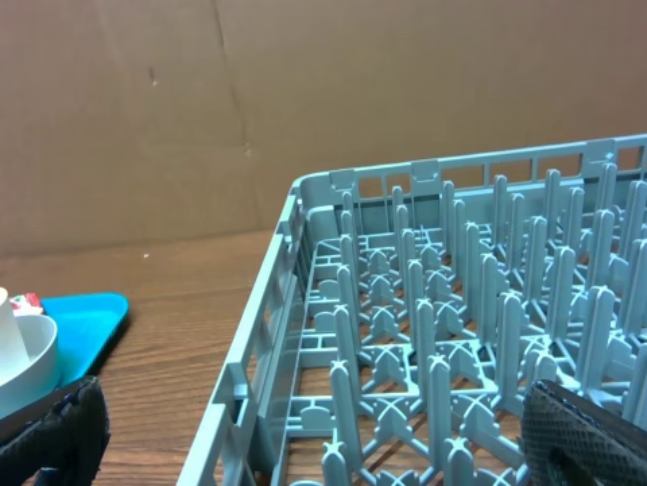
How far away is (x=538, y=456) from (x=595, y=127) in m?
0.58

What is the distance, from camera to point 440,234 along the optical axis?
1.647 ft

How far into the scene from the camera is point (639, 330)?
0.33m

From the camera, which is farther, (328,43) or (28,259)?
(28,259)

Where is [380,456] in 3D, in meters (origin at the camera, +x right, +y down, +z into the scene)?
(0.037, 0.138, 0.283)

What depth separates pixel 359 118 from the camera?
0.56 metres

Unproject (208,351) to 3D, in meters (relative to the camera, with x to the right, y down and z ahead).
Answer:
(-0.109, 0.102, 0.409)

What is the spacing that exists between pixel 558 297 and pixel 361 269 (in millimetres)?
210

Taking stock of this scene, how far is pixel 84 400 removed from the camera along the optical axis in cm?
8.5

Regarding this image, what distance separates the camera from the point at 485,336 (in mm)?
347

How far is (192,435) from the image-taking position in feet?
1.06

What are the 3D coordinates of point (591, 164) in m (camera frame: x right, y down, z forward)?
(0.288, -0.085, 0.475)

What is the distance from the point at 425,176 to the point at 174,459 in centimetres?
37.5

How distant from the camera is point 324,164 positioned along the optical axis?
1.942 feet

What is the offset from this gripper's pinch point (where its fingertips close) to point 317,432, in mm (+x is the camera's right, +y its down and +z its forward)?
(-2, 94, 201)

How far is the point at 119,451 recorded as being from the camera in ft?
1.04

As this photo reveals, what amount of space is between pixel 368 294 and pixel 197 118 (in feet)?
1.08

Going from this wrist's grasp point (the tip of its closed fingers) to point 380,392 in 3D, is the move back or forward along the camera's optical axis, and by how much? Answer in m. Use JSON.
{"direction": "forward", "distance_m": 0.240}

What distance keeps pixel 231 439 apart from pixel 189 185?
0.47m

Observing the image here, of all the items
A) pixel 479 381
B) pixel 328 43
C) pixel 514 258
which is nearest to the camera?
pixel 479 381

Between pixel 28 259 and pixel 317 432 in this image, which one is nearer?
pixel 317 432

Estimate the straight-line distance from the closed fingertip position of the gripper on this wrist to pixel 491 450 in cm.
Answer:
22.0

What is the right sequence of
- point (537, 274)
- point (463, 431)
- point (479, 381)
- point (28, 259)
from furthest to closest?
1. point (28, 259)
2. point (537, 274)
3. point (479, 381)
4. point (463, 431)

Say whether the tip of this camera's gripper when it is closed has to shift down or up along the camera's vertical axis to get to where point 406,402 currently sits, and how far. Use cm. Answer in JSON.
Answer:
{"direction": "down", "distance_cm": 7.5}

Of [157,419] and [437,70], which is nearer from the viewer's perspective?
[157,419]

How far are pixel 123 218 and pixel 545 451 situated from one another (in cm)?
65.7

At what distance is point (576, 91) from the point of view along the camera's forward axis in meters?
0.54
